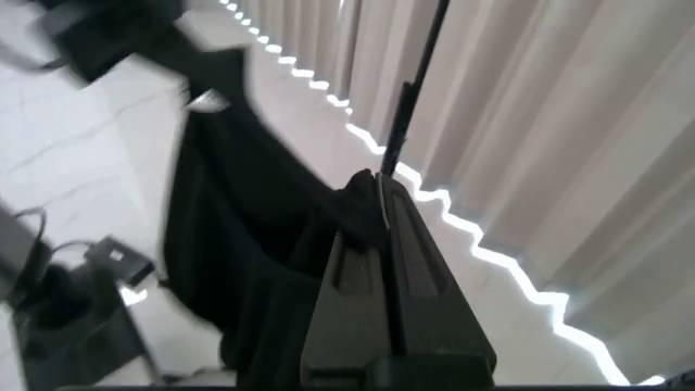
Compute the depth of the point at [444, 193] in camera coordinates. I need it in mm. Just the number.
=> 1588
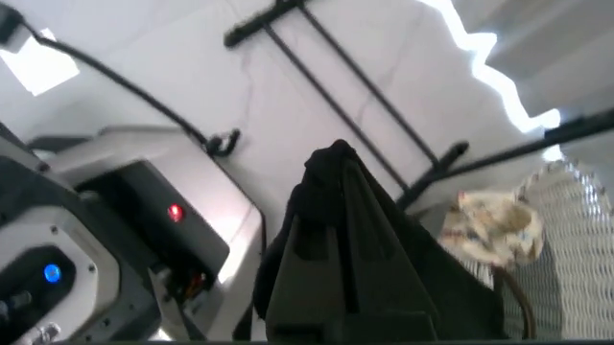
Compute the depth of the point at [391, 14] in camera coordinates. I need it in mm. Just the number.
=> 1076
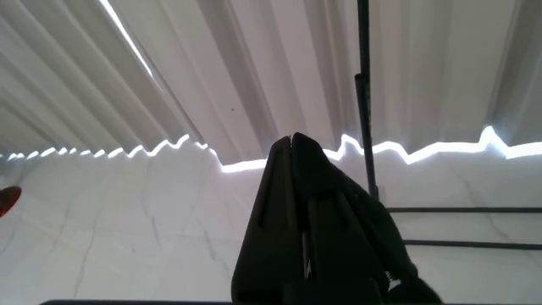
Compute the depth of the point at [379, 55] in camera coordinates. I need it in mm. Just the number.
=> 1101
